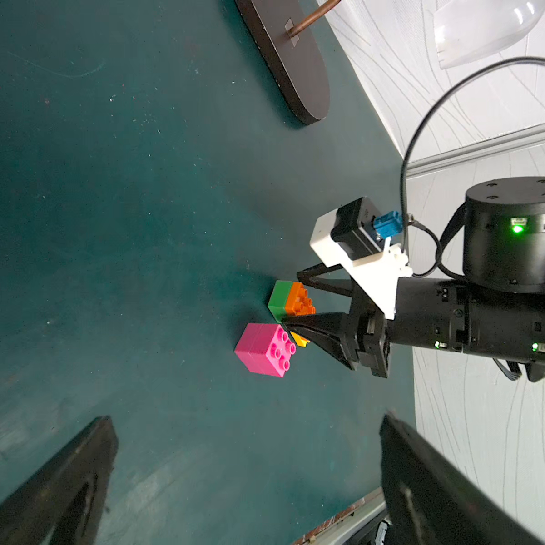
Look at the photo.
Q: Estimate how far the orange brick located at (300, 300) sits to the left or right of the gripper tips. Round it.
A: 5 cm to the right
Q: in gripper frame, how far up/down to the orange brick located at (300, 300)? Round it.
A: 8 cm down
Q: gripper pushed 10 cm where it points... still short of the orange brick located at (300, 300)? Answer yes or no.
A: yes
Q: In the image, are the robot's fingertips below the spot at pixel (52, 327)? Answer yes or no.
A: yes
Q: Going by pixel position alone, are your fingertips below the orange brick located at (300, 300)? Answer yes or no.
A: yes
